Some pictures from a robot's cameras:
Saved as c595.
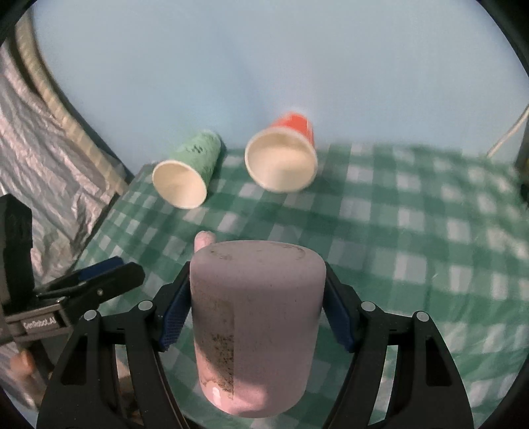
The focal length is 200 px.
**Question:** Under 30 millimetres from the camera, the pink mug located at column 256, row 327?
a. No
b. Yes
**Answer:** a

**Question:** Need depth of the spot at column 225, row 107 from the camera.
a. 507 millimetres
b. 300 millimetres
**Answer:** b

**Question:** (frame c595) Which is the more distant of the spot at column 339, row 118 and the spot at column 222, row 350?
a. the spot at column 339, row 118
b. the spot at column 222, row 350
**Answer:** a

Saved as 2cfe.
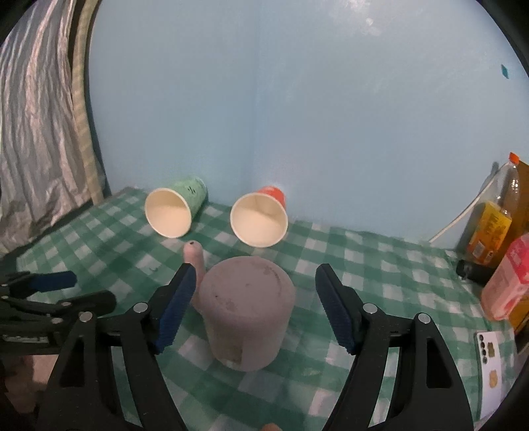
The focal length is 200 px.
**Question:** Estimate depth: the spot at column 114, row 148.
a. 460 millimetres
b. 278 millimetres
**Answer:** a

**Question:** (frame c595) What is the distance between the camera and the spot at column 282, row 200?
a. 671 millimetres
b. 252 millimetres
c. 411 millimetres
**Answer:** b

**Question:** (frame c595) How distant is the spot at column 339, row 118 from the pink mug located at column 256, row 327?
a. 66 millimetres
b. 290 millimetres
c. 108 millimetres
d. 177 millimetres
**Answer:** b

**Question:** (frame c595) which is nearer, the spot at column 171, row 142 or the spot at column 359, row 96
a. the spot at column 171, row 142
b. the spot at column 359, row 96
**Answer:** b

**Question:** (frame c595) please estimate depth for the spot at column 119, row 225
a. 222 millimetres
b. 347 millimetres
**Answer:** b

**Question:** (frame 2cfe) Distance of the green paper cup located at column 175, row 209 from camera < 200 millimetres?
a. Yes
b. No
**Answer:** b

